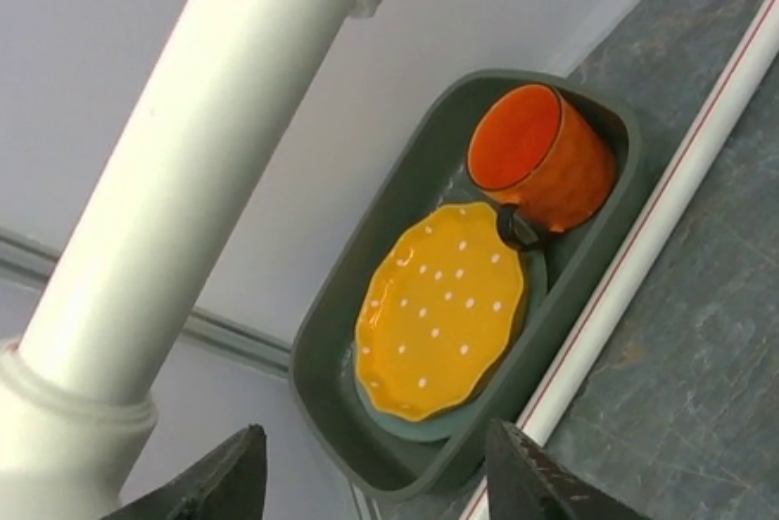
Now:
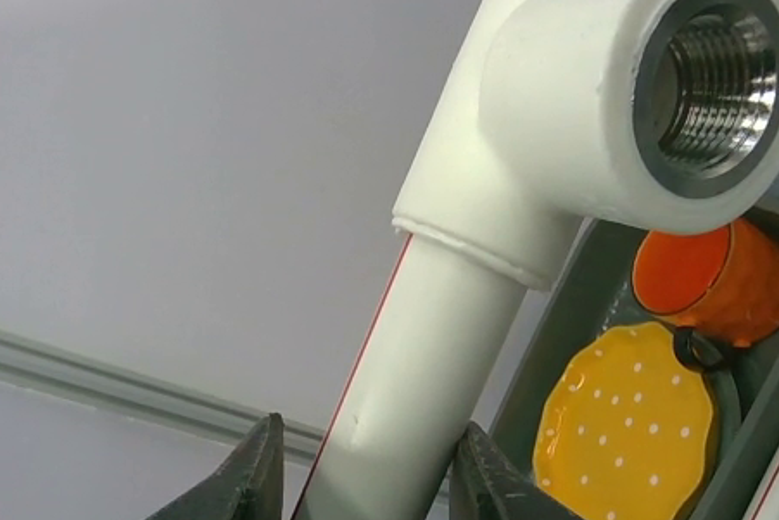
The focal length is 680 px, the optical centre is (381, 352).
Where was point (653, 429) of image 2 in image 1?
[469, 303]
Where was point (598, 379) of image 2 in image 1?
[425, 255]
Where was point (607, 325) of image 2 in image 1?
[439, 204]
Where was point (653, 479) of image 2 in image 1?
[463, 348]
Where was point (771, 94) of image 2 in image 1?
moved
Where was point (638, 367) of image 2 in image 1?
[463, 245]
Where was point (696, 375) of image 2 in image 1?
[514, 253]
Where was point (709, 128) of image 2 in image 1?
moved
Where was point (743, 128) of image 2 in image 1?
out of view
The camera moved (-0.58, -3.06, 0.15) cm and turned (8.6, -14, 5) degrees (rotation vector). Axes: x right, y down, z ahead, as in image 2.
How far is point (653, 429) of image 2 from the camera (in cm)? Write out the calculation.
Match in image 1: (469, 303)
Lens distortion: small
Without the rotation = (469, 303) rotated by (-8.6, 14, -5) degrees = (647, 390)
Disparity in y = 390 - 429 = -39 px
Pixels from centre = 390 - 352 = 38 px
Depth = (focal length * move down - pixels from centre * move ahead) / disparity = (680 * (-3.06) - 38 * 0.15) / (-39) = (-2080.8 - 5.7) / (-39) = -2086.5 / (-39) = 53.5 cm
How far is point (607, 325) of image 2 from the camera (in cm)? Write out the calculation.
Match in image 1: (439, 204)
Lens distortion: small
Without the rotation = (439, 204) rotated by (-8.6, 14, -5) degrees = (601, 292)
Disparity in y = 292 - 325 = -33 px
Pixels from centre = 292 - 352 = -60 px
Depth = (focal length * move down - pixels from centre * move ahead) / disparity = (680 * (-3.06) - (-60) * 0.15) / (-33) = (-2080.8 - (-9)) / (-33) = -2071.8 / (-33) = 62.8 cm
